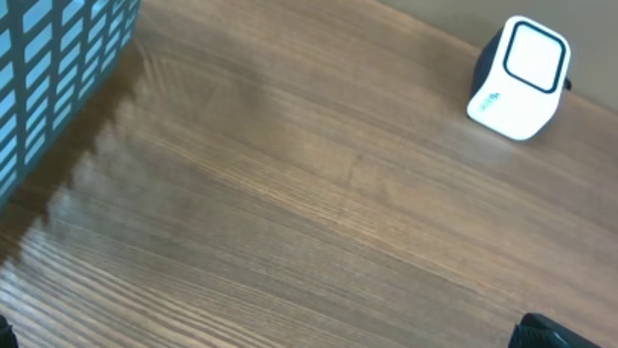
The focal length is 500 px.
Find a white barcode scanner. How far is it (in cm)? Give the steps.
Location: (525, 58)
Endpoints: (494, 128), (546, 26)
Apparent size = √((546 − 494)² + (128 − 26)²) = 114 px
Actual size ≈ 14.0 cm
Depth = focal length × actual size ÷ apparent size = 500 × 14.0 ÷ 114 = 61.4 cm
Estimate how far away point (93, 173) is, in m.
0.424
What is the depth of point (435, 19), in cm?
69.1
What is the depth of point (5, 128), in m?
0.291
